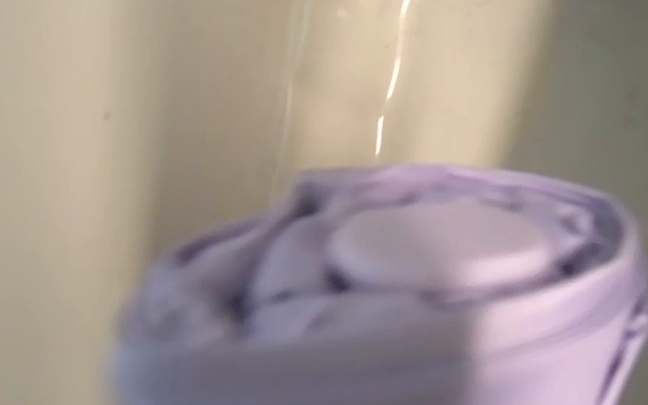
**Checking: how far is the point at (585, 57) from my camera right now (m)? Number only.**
0.115

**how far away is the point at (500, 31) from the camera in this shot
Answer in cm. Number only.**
12.1

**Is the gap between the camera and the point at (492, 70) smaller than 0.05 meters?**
no

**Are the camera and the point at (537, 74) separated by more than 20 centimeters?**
no

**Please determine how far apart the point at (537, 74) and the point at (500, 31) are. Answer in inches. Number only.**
0.5

